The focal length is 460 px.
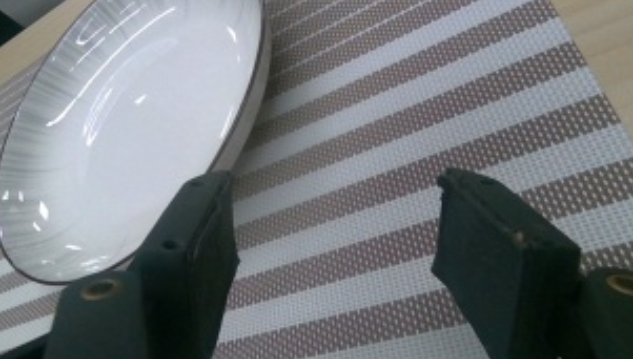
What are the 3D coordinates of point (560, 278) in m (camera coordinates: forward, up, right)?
(0.071, -0.015, 0.037)

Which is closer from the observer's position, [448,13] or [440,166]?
[440,166]

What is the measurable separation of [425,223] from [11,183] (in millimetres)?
226

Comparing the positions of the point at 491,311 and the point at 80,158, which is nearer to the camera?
the point at 491,311

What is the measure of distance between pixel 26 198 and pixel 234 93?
0.13 m

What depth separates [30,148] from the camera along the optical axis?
260 mm

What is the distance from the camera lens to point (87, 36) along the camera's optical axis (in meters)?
0.27

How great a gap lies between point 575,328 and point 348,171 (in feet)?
0.38

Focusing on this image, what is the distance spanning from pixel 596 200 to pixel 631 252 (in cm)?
1.7

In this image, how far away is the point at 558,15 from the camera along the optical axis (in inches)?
6.39

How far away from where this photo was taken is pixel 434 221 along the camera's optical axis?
0.16 metres

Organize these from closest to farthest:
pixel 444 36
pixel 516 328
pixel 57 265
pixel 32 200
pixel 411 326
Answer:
1. pixel 516 328
2. pixel 411 326
3. pixel 444 36
4. pixel 57 265
5. pixel 32 200

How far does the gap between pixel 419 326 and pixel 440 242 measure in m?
0.06

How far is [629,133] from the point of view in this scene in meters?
0.14

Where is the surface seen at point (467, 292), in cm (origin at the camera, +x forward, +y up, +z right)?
(9.0, -2.2, 2.9)

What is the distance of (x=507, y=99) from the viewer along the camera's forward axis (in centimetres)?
15.9

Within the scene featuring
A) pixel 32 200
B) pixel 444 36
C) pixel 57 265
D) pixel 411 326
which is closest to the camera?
pixel 411 326

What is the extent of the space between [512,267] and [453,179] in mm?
25

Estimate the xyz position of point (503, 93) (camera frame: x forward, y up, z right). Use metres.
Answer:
(0.161, 0.030, 0.065)

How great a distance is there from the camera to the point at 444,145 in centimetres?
16.4

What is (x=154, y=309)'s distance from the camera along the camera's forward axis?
0.240ft

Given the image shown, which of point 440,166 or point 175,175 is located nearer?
point 440,166

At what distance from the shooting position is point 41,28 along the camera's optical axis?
1.264ft
